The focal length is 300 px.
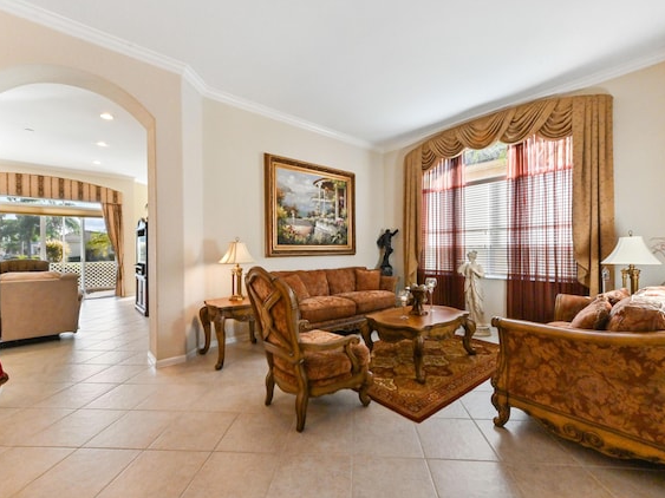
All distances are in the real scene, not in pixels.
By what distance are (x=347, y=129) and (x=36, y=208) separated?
7.51 meters

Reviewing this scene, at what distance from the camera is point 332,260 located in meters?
5.15

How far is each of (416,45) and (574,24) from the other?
135 centimetres

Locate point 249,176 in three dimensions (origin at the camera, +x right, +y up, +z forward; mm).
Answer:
(-1138, 1000, 4111)

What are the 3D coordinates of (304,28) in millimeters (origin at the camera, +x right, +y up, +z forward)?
(-251, 1957, 2651)

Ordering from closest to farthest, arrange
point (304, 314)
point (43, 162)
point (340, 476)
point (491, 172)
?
point (340, 476) → point (304, 314) → point (491, 172) → point (43, 162)

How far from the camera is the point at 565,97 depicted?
3575mm

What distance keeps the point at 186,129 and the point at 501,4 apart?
3176mm

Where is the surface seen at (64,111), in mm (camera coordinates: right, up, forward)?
(-3677, 1887, 4135)

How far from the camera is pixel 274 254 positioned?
4.37m

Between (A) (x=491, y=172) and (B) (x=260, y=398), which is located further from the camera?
(A) (x=491, y=172)

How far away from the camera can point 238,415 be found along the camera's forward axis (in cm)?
217

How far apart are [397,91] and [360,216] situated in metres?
2.30

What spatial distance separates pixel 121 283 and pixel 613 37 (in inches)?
386

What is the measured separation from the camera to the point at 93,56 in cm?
273

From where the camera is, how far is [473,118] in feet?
14.5

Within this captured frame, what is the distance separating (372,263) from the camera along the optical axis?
5.76 metres

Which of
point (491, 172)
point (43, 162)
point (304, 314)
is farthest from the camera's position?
point (43, 162)

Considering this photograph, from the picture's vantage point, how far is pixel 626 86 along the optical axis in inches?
128

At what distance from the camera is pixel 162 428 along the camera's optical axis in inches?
79.6

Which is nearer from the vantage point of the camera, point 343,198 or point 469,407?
point 469,407

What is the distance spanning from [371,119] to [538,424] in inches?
165

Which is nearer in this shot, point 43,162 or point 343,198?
point 343,198
